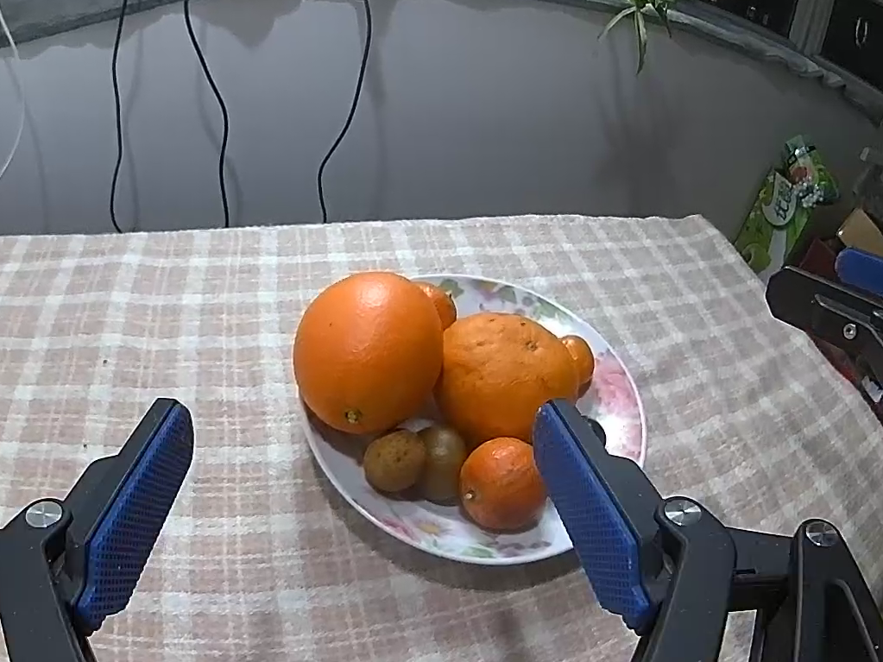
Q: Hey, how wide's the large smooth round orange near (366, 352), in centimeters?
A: 6.5
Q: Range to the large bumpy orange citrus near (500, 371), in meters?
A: 0.223
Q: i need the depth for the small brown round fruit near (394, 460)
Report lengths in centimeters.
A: 20.5
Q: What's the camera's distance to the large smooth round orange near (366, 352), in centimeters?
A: 20.4
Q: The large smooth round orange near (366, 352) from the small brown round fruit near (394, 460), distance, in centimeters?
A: 4.7
